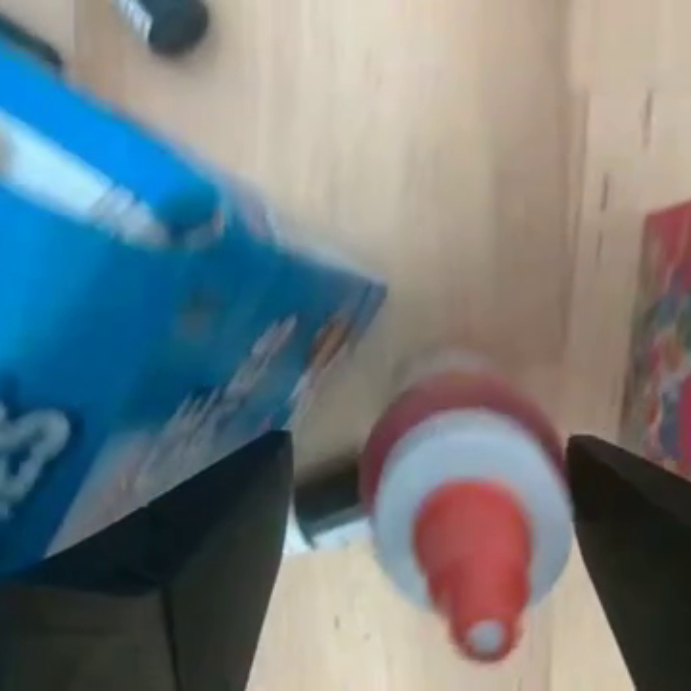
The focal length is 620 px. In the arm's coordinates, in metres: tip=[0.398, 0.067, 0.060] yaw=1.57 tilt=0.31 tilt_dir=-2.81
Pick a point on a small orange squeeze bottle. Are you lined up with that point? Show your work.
Small orange squeeze bottle: pixel (465, 500)
Going straight down, the gripper lands at: (442, 454)
Offset right in the image ~ 0.003 m
Offset up in the image ~ 0.001 m
Image right, in the arm's axes = (cos(yaw), sin(yaw)) = (cos(1.57), sin(1.57)) = (0.001, 1.000)
Image up, in the arm's axes = (-sin(yaw), cos(yaw)) = (-1.000, 0.001)
Move = offset right * image right + offset up * image up = 0.003 * (0.001, 1.000) + 0.001 * (-1.000, 0.001) = (-0.001, 0.003) m
New position = tip + move = (0.398, 0.067) + (-0.001, 0.003) = (0.397, 0.070) m
Distance to move = sqrt((-0.001)**2 + 0.003**2) = 0.003 m
Lined up (within 0.02 m)? 0.003 < 0.02, so yes
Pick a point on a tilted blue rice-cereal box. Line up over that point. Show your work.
Tilted blue rice-cereal box: pixel (23, 346)
Going straight down, the gripper lands at: (442, 454)
Offset right in the image ~ -0.033 m
Offset up in the image ~ 0.023 m
Image right, in the arm's axes = (cos(yaw), sin(yaw)) = (cos(1.57), sin(1.57)) = (0.001, 1.000)
Image up, in the arm's axes = (-sin(yaw), cos(yaw)) = (-1.000, 0.001)
Move = offset right * image right + offset up * image up = -0.033 * (0.001, 1.000) + 0.023 * (-1.000, 0.001) = (-0.023, -0.033) m
New position = tip + move = (0.398, 0.067) + (-0.023, -0.033) = (0.375, 0.034) m
Distance to move = sqrt((-0.023)**2 + (-0.033)**2) = 0.040 m
Already lined up (within 0.02 m)? 0.040 >= 0.02, so no
